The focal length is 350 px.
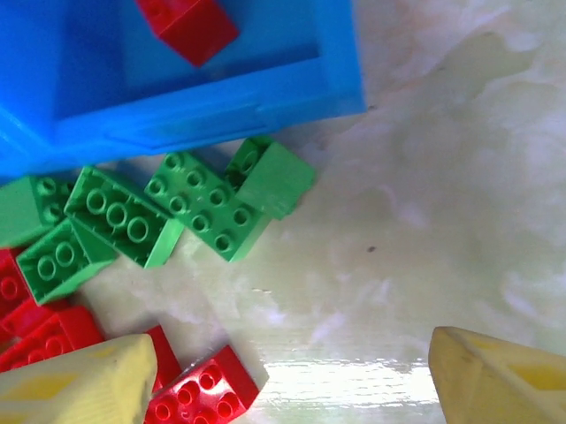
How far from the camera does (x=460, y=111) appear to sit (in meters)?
0.16

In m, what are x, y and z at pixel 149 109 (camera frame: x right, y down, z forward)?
(-0.058, -0.044, 0.145)

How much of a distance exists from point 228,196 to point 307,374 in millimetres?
103

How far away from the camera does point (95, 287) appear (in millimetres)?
218

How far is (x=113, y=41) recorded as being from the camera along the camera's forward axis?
0.20 metres

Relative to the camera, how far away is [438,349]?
0.09 m

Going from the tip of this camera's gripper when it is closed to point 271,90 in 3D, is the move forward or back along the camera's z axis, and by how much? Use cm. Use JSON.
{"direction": "forward", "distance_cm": 3.8}

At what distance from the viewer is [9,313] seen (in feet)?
0.69

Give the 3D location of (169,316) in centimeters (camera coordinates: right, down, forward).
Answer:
(-6.9, 6.2, 20.4)

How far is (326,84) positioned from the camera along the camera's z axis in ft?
0.41

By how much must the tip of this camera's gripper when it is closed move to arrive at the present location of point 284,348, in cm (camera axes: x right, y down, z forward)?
(-0.2, 3.7, 9.3)

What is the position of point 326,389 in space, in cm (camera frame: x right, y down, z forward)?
(2.2, 9.3, 18.0)

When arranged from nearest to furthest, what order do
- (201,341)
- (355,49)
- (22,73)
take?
(355,49) < (22,73) < (201,341)

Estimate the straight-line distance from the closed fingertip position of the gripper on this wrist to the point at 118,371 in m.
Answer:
0.04

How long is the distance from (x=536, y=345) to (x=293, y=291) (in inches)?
4.56

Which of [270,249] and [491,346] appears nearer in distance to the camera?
[491,346]

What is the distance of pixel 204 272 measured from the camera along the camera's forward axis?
19.9 centimetres

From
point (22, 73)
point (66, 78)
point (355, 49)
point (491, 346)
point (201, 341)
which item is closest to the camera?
point (491, 346)

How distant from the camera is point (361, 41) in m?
0.18

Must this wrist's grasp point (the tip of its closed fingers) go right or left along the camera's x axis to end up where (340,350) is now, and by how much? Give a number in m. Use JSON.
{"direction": "right", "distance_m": 0.027}

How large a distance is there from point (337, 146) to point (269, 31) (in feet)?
0.24

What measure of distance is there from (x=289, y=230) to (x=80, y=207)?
0.12 metres

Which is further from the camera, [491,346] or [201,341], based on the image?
[201,341]

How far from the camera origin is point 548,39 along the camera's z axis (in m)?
0.15

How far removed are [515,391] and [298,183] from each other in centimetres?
12.2

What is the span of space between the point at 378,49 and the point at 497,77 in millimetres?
58

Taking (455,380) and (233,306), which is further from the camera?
(233,306)
